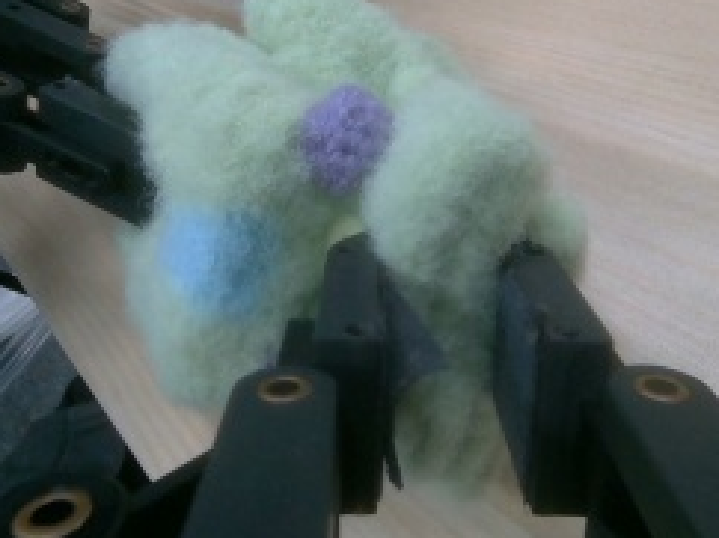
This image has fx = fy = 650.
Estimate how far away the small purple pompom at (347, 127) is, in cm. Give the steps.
Actual size ≈ 1.5 cm
Opposite edges: (312, 181), (370, 94)
Size in pixels = √((370 − 312)² + (181 − 94)²) = 105 px
Depth = focal length × actual size ÷ size in pixels = 650 × 1.5 ÷ 105 = 9.3 cm
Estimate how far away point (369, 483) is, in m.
0.074
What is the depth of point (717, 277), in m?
0.125
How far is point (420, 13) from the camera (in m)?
0.214
